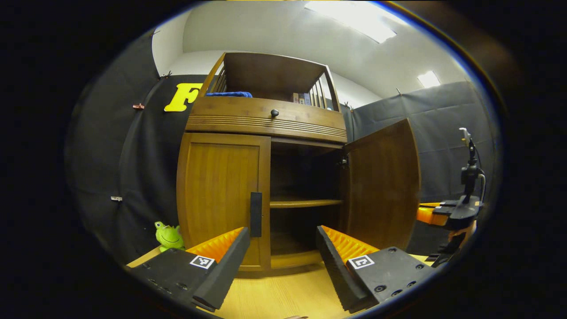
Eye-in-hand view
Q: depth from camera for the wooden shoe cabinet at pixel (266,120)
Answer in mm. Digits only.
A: 438
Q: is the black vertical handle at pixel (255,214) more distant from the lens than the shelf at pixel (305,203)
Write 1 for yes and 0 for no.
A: 0
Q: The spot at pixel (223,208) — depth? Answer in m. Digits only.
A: 0.365
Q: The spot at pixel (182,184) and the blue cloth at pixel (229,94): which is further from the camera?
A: blue cloth at pixel (229,94)
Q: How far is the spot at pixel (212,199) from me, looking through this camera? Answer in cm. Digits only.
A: 36.1
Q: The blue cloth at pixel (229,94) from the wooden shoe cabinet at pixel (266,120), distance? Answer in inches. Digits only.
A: 8.7
